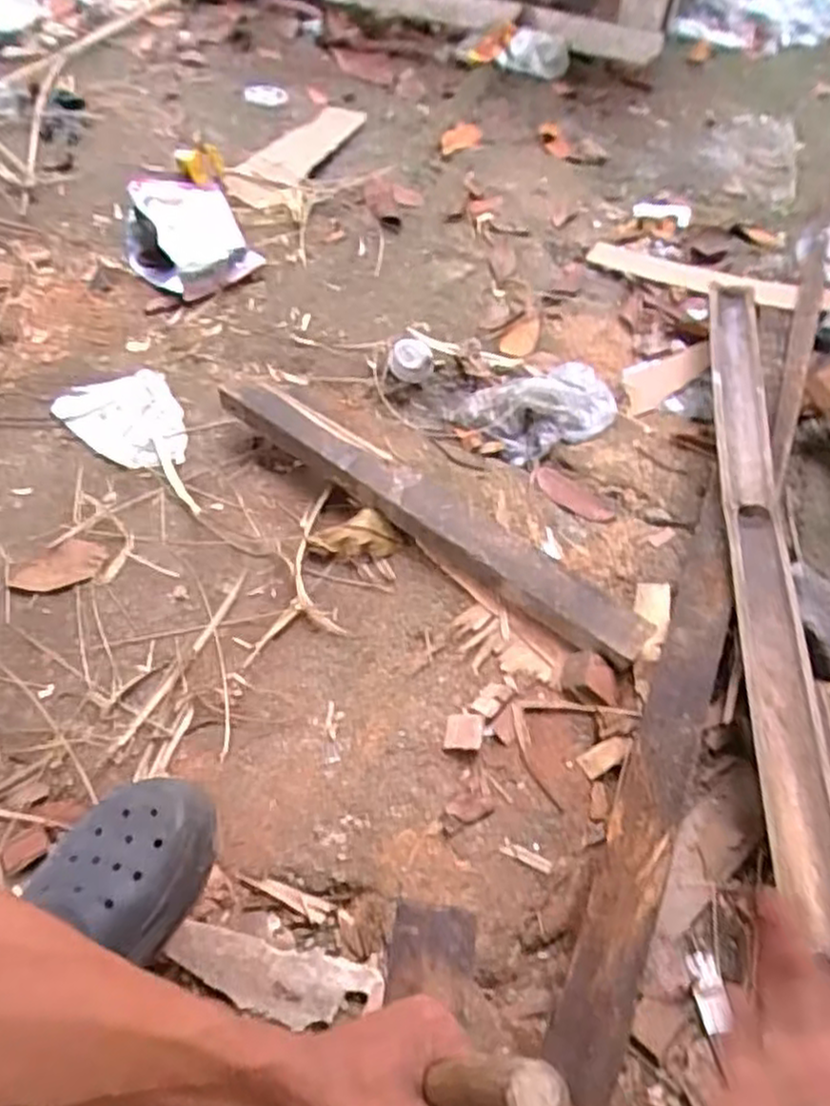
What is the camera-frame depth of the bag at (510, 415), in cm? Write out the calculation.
Edges: (442, 419), (612, 392)
Physical span across the line of sight ≈ 26.0 cm
Apparent span = √((612 - 442)² + (419 - 392)²) = 172 px
Focal length ≈ 750 px
Distance from the camera = focal length × physical span / apparent span = 750 × 26.0 / 172 = 113.4 cm
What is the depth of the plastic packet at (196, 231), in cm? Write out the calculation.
Edges: (127, 260), (264, 260)
Physical span across the line of sight ≈ 23.7 cm
Apparent span = 264 - 127 = 137 px
Distance from the camera = focal length × physical span / apparent span = 750 × 23.7 / 137 = 129.7 cm
